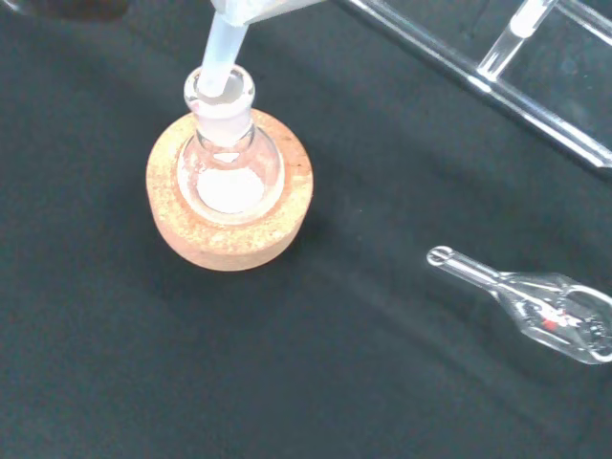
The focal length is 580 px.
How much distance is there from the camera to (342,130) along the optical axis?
32.8 centimetres

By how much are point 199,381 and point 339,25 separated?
221 millimetres

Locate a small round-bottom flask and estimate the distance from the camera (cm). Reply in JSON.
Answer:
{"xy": [228, 164], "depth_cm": 25.4}

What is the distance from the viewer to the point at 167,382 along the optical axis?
0.266 metres

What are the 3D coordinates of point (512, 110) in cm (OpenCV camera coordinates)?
(12.2, -7.2, 35.2)

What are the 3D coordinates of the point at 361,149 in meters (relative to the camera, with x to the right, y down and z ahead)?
(0.030, -0.045, 0.326)

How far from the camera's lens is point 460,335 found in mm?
299

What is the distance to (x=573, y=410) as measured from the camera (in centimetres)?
29.6

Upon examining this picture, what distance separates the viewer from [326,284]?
29.5 cm

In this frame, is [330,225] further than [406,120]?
No

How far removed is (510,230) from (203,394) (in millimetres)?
185

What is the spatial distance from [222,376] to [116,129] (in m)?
0.138

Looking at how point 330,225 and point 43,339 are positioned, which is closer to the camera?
point 43,339

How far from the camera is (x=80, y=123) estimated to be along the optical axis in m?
0.301

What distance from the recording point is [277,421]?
269mm

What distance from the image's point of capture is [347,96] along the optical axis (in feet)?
1.102

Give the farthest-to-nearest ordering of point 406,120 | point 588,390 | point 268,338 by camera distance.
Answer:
point 406,120, point 588,390, point 268,338

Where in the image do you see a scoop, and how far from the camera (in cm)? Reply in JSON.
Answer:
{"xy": [539, 305], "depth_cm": 29.4}

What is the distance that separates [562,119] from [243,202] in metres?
0.211
